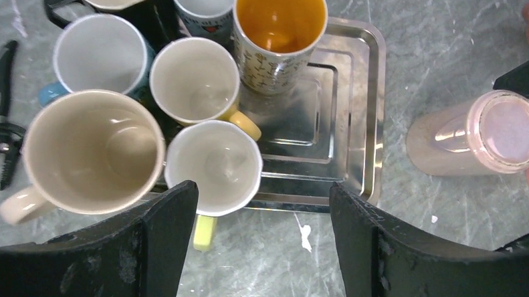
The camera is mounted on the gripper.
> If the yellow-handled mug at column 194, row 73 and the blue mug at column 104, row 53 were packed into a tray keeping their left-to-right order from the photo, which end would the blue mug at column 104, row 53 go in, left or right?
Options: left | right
left
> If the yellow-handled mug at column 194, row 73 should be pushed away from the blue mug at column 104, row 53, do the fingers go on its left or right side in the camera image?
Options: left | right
left
